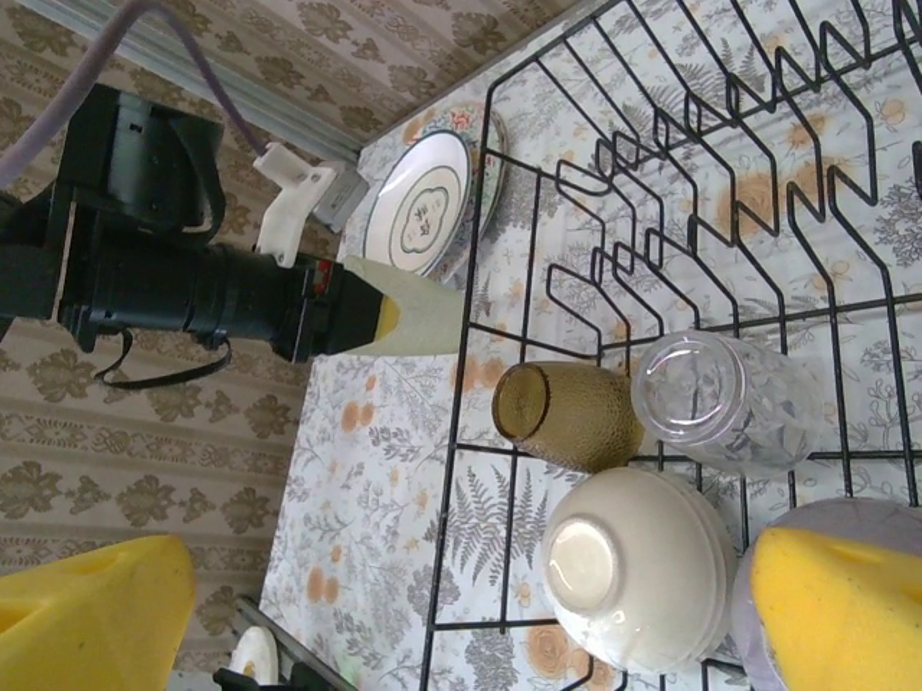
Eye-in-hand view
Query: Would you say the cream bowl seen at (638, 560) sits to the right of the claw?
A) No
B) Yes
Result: B
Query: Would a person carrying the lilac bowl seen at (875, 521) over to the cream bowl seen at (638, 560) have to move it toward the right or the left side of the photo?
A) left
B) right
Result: A
